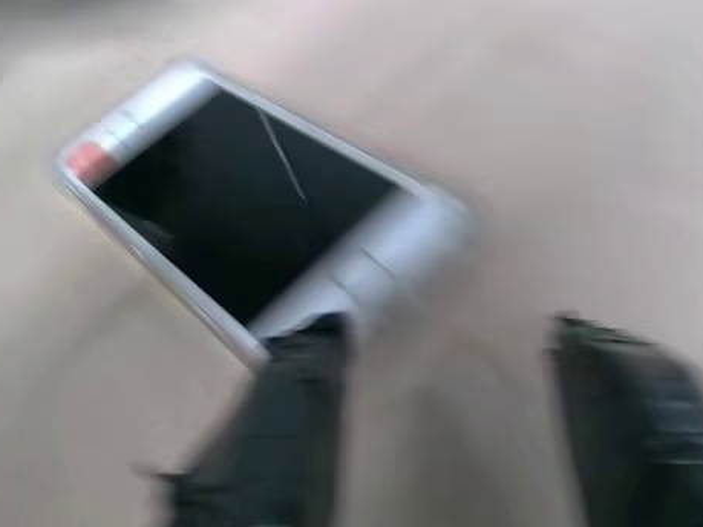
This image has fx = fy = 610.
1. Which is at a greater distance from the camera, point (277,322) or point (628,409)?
point (277,322)
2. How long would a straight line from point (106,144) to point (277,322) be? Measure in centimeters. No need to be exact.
11 centimetres
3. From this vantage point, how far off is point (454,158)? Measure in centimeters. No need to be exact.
16 centimetres
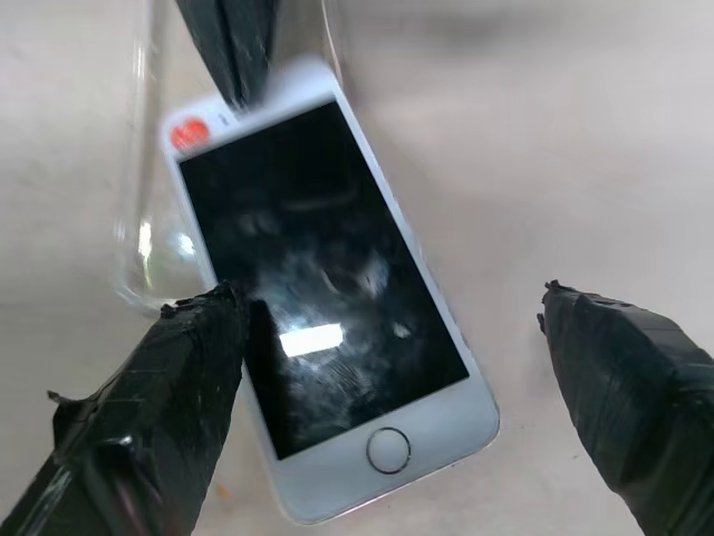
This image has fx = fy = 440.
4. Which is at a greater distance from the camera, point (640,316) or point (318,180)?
point (318,180)
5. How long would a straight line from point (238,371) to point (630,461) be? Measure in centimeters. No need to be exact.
7 centimetres
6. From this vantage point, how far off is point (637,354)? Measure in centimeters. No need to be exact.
7 centimetres
